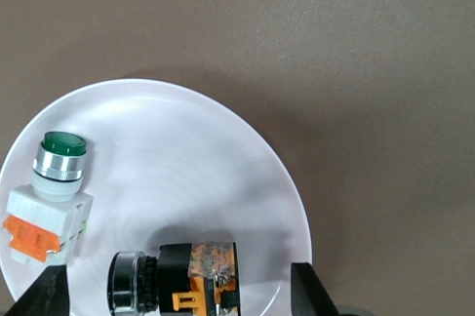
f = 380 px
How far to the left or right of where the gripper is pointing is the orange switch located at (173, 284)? left by 0.5 cm
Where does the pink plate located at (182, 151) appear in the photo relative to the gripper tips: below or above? above
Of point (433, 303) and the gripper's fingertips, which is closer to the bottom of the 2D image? point (433, 303)
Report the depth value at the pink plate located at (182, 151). 21.1 cm
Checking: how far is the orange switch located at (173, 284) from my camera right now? 19.0 cm
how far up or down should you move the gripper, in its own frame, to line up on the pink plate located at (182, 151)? up by 4.4 cm
